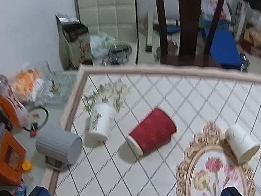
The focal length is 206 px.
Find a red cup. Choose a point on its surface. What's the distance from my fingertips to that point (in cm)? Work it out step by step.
Where the fingertips would meet: at (133, 180), depth ~ 13.1 cm
Red cup: at (152, 131), depth ~ 48.9 cm
Forward = object depth - fingertip depth = 48.9 - 13.1 = 35.8 cm
Right of the fingertips ~ 4.3 cm
Down from the fingertips ~ -2.2 cm
Distance = sqrt(forward**2 + right**2 + down**2) = sqrt(35.8**2 + 4.3**2 + (-2.2)**2) = 36.1 cm
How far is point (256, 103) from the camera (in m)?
0.607
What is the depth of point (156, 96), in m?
0.637
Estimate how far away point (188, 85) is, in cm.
66.2
